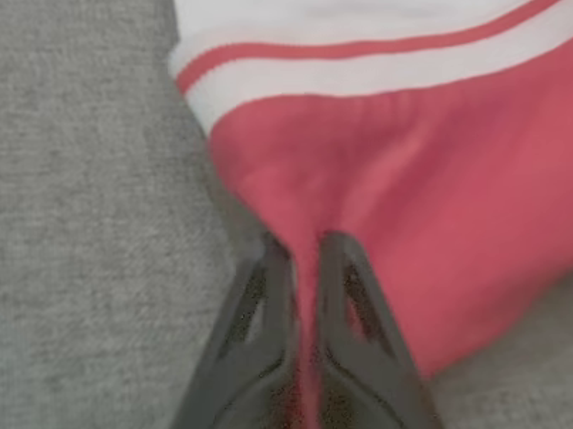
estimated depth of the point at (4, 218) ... 106 millimetres
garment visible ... yes
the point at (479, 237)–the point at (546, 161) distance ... 24 millimetres
